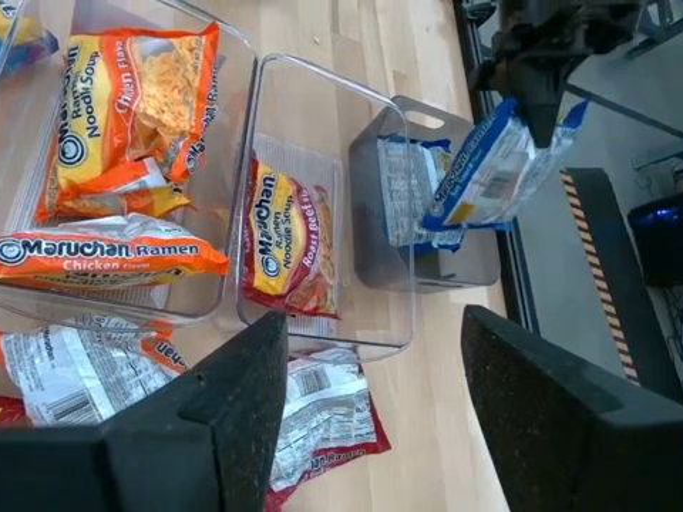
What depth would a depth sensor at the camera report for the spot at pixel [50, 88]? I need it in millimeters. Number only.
372
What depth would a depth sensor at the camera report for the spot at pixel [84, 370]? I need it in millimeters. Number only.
286
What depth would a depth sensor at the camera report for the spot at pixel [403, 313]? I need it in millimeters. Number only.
516
